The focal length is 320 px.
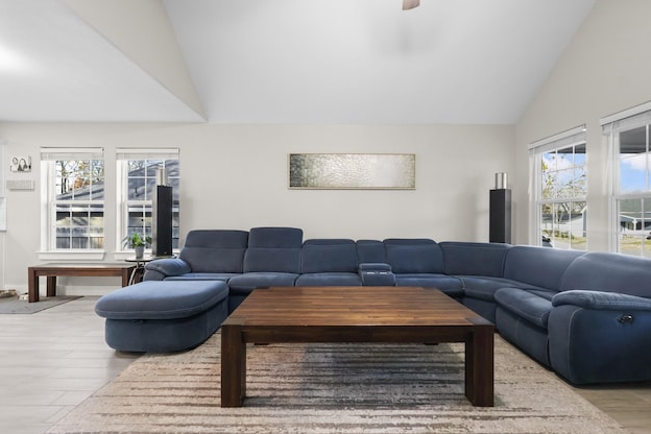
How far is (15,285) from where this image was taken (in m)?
4.59

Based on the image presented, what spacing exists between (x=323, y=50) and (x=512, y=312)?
3355 millimetres

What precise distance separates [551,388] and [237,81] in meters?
4.32

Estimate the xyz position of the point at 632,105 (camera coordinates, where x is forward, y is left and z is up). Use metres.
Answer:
(2.82, -2.69, 0.97)

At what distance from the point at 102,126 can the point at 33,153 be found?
108cm

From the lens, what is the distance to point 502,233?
13.3ft

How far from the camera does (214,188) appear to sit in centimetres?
457

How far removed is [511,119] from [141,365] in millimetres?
5154

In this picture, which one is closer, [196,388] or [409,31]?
[196,388]

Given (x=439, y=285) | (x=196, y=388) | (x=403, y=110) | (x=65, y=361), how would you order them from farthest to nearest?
(x=403, y=110) → (x=439, y=285) → (x=65, y=361) → (x=196, y=388)

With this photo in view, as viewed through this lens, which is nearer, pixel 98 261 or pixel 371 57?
pixel 371 57

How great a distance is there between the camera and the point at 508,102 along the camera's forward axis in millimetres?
4298

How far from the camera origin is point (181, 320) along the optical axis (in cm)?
265

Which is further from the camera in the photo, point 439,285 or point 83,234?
point 83,234

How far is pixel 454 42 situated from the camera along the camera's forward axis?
3671mm

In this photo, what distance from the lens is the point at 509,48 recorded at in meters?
3.72

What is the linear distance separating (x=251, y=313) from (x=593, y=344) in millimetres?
2231

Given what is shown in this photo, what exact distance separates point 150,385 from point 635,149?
4.44 meters

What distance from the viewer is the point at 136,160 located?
4658 millimetres

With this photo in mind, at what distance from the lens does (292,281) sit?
3.47 m

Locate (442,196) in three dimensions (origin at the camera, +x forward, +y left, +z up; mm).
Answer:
(4564, -1665, 289)

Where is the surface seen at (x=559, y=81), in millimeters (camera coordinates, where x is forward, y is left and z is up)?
(3741, -2723, 1571)

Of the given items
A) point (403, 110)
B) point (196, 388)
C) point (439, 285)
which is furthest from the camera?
point (403, 110)
